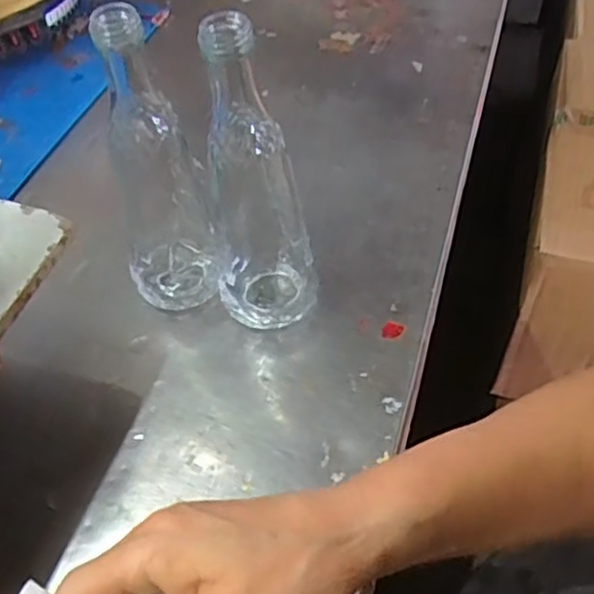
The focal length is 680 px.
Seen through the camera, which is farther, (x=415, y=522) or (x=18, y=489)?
(x=18, y=489)

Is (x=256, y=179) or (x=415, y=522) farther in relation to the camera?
(x=256, y=179)

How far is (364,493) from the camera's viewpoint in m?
0.27

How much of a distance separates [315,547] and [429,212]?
13.64 inches

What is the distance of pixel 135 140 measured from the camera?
384 millimetres

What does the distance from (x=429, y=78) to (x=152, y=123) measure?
1.200ft

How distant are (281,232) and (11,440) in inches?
15.72

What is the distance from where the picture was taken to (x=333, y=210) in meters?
0.54

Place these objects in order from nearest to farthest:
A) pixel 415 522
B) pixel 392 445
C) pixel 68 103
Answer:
pixel 415 522 → pixel 392 445 → pixel 68 103

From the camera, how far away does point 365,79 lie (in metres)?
0.65

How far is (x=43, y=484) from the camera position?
0.69m

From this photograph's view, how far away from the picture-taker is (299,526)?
0.25 metres

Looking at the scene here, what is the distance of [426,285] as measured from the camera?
48.7 centimetres

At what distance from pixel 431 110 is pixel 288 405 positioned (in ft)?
1.06

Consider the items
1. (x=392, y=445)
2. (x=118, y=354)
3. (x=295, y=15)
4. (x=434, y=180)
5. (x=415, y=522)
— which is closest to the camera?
(x=415, y=522)

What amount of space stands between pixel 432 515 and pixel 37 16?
25.47 inches

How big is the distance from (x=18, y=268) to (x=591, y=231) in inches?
18.24

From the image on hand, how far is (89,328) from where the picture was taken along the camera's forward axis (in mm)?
473

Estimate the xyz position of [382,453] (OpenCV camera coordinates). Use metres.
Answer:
(0.050, 0.092, 0.410)

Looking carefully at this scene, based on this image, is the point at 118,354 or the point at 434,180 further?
the point at 434,180

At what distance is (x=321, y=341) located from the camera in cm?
46.5

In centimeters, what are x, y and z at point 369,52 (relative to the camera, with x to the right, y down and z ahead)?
(7.5, -25.0, 68.9)

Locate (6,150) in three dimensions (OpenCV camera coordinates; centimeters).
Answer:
(-27.4, -13.8, 61.7)
